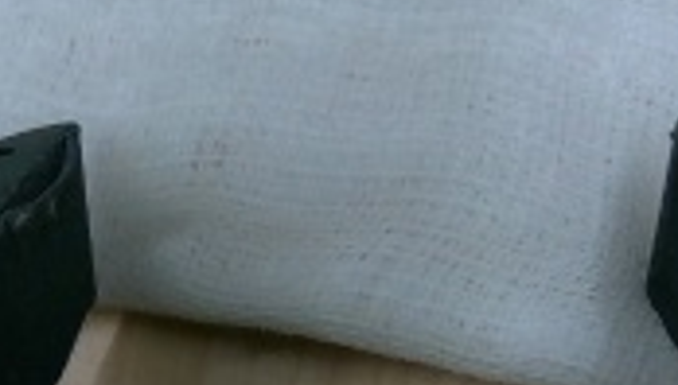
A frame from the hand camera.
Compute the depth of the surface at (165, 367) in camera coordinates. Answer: 10.6 centimeters
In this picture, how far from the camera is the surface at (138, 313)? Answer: 10.9 centimeters
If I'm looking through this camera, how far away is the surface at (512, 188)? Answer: 10.9 centimeters
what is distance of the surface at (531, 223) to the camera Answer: 10.8 centimeters
